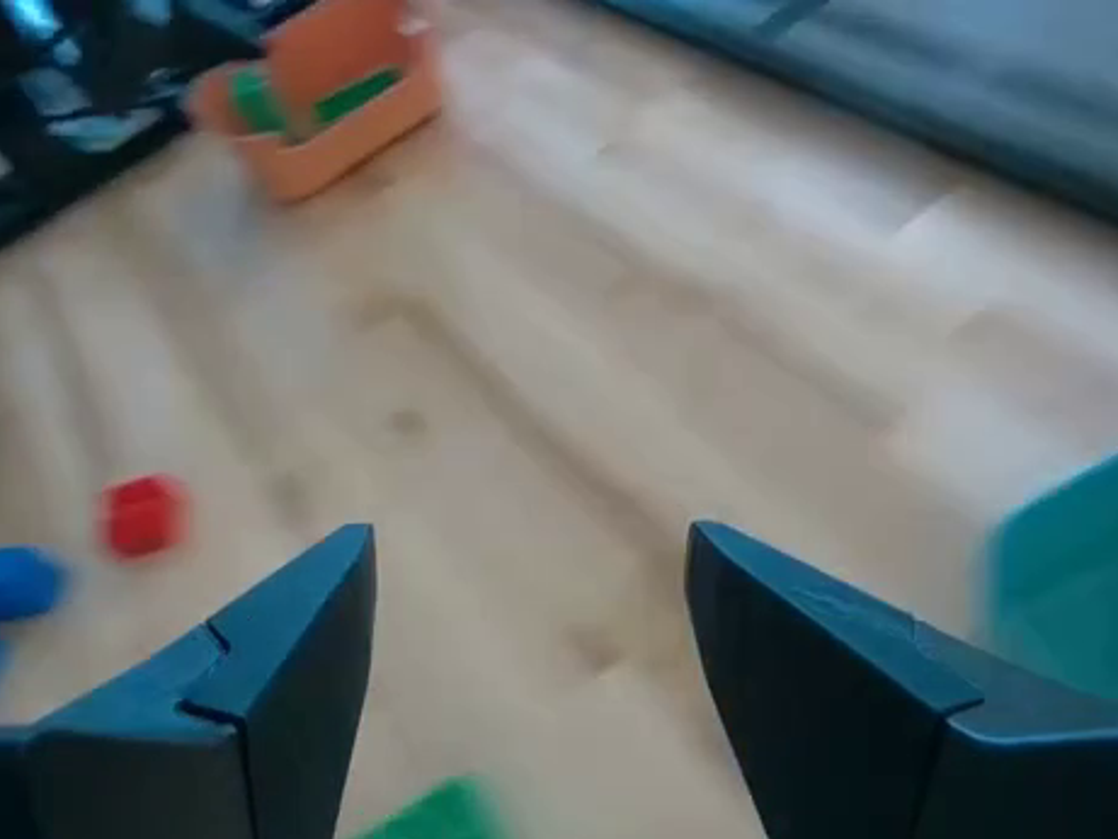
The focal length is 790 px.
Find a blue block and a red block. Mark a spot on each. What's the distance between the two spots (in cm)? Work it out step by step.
Blue block: at (3, 583), depth ≈ 35.5 cm
Red block: at (144, 500), depth ≈ 37.8 cm
Gap across the image ≈ 6.5 cm
Depth gap = 37.8 - 35.5 = 2.3 cm
Straight-line distance = √(gap across the image² + depth gap²) = √(6.5² + 2.3²) = 6.9 cm
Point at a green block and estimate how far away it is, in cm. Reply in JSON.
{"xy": [440, 837], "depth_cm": 25.4}
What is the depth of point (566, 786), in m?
0.272
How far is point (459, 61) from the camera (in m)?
0.543
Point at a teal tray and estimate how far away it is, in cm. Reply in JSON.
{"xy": [1107, 546], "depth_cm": 25.6}
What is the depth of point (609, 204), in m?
0.424
